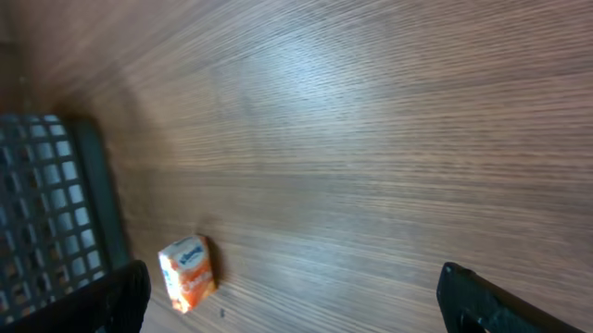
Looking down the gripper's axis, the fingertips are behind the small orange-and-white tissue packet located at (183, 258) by 181 mm.
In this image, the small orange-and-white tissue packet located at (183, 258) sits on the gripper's left.
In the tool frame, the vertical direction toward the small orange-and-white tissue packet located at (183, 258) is down.
